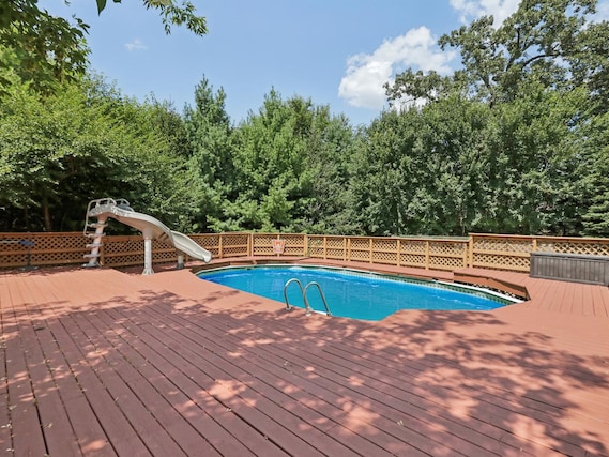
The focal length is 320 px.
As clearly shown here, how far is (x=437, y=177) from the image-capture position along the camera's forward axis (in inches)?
511

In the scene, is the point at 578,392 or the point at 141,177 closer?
the point at 578,392

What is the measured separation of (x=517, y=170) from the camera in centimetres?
1200

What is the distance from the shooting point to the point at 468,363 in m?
2.81

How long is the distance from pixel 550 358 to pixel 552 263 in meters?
5.46

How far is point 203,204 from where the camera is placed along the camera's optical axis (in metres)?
13.8

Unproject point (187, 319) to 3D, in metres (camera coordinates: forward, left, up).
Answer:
(4.21, 1.53, -1.19)

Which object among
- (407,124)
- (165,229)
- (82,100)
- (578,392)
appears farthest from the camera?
(407,124)

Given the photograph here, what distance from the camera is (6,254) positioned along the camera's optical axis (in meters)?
8.16

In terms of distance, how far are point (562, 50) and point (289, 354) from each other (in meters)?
21.7

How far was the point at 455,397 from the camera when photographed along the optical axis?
2220 millimetres

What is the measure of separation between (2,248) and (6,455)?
8.85 m

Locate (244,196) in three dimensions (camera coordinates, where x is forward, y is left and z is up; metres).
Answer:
(14.52, 2.71, 1.47)

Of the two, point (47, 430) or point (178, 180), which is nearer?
point (47, 430)

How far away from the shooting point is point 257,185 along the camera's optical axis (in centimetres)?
1462

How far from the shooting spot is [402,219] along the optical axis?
13889mm

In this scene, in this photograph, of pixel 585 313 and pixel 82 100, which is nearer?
pixel 585 313

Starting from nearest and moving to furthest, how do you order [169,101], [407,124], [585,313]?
[585,313] < [407,124] < [169,101]

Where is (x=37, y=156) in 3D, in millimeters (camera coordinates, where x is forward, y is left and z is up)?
(7946, 6468, 1745)

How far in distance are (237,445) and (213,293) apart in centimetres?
429

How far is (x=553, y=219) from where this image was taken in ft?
38.7

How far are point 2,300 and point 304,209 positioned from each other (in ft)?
36.9

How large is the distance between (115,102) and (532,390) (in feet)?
53.7
